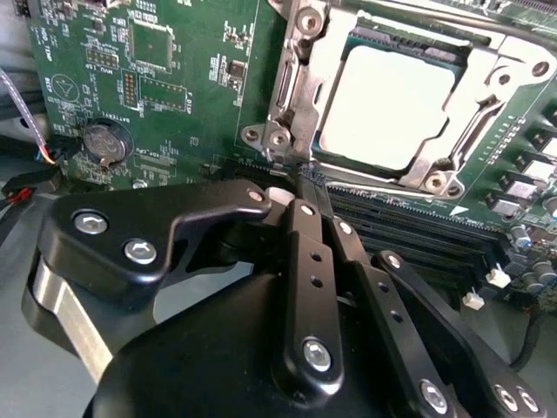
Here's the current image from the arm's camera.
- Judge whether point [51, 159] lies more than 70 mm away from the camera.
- yes
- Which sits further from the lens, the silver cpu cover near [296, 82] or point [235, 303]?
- Probably the silver cpu cover near [296, 82].
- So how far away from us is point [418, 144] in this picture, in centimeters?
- Close to 13.6 cm.
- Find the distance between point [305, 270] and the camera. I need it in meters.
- Roughly 0.085 m from the viewpoint.
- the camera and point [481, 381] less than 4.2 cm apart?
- no
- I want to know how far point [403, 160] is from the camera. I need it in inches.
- Its depth is about 5.5 in.
